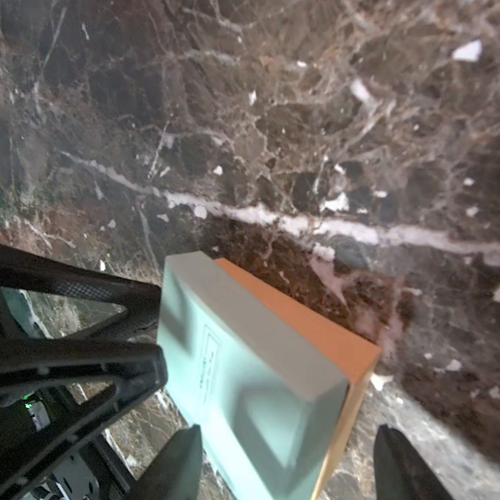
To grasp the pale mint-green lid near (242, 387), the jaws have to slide left.
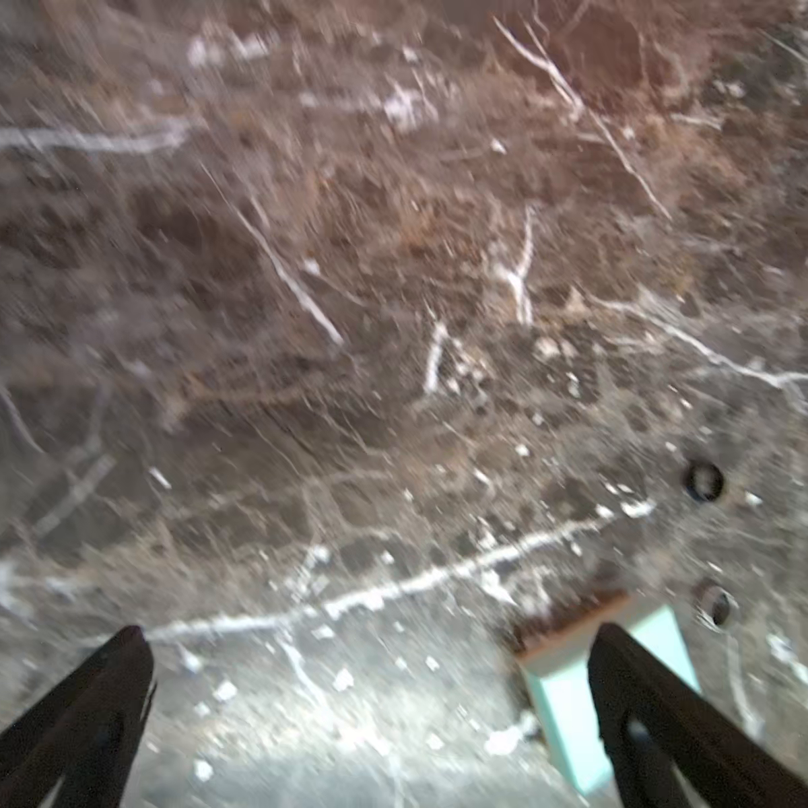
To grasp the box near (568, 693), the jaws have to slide right.
